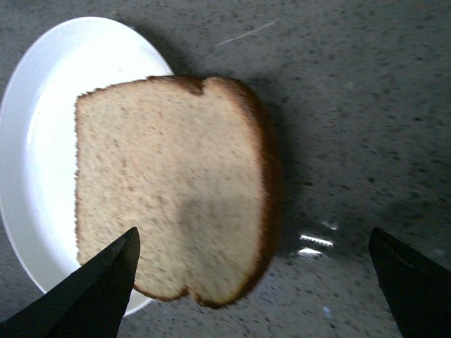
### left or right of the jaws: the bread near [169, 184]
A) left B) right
A

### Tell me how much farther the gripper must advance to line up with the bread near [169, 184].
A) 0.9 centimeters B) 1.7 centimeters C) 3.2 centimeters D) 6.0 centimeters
C

